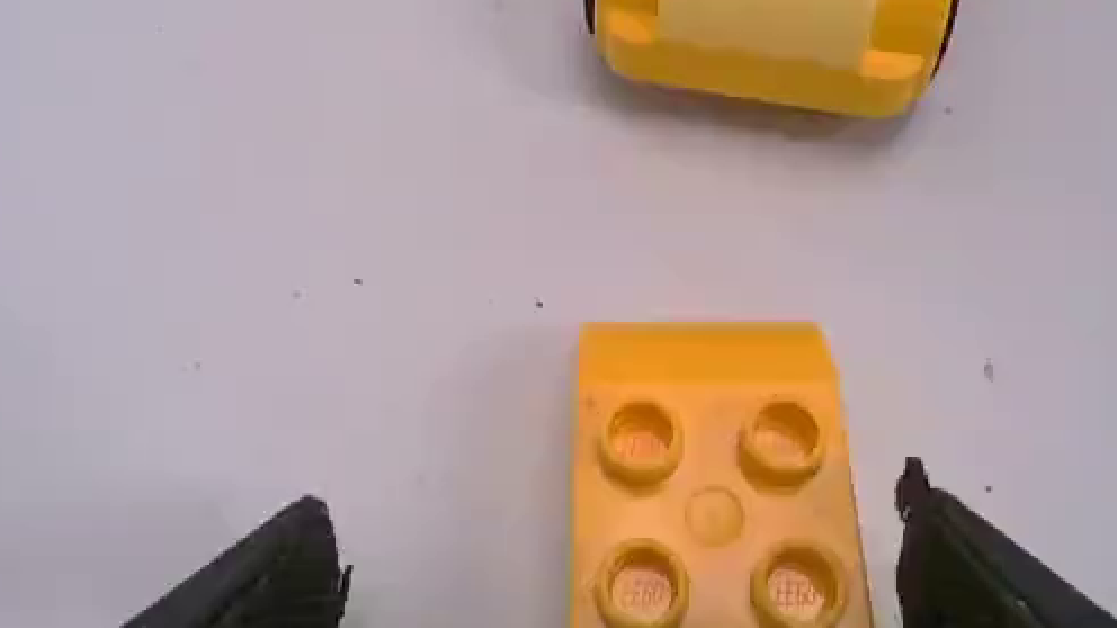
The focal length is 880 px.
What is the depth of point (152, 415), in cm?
12.5
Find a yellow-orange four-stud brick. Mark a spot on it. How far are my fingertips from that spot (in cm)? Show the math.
Where the fingertips would meet: at (620, 541), depth ≈ 9.5 cm
Yellow-orange four-stud brick: at (715, 514), depth ≈ 9.2 cm
Forward = object depth - fingertip depth = 9.2 - 9.5 = -0.3 cm
Right of the fingertips ≈ 1.0 cm
Down from the fingertips ≈ -0.4 cm
Distance = sqrt(forward^2 + right^2 + down^2) = sqrt((-0.3)^2 + 1.0^2 + (-0.4)^2) = 1.1 cm
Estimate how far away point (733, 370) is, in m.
0.103
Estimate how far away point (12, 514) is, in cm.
11.7
